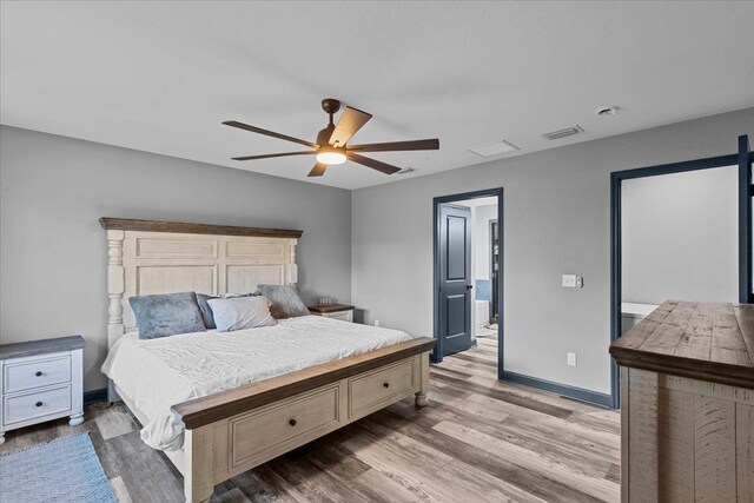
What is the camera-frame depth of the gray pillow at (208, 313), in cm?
376.4
